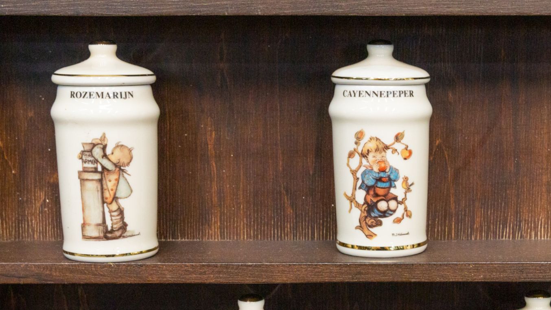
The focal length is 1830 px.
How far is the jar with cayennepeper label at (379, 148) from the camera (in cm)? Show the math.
Edge pixels: (379, 39), (379, 256)
Physical span ≈ 10.4 cm
Span in the image = 256 - 39 = 217 px
Distance from the camera = focal length × physical span / span in the image = 1830 × 10.4 / 217 = 87.7 cm
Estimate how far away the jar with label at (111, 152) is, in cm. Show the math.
Edge pixels: (105, 44), (104, 262)
Physical span ≈ 10.4 cm
Span in the image = √((105 - 104)² + (262 - 44)²) = 218 px
Distance from the camera = focal length × physical span / span in the image = 1830 × 10.4 / 218 = 87.3 cm
